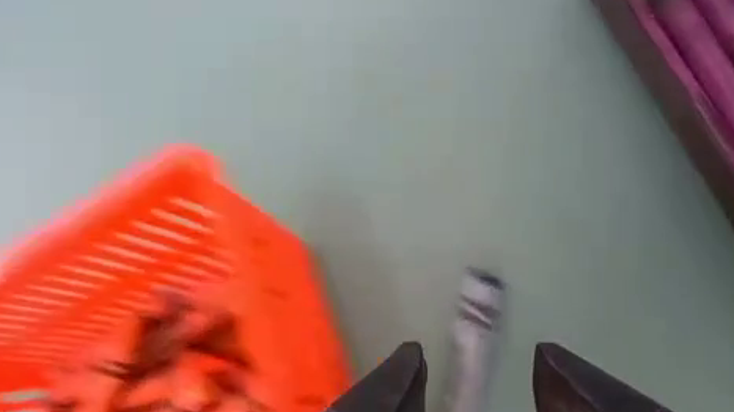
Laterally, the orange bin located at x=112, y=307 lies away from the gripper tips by 129 millimeters to the left.
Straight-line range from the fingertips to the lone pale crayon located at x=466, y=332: 57 millimeters.
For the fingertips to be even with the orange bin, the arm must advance 75 millimeters.
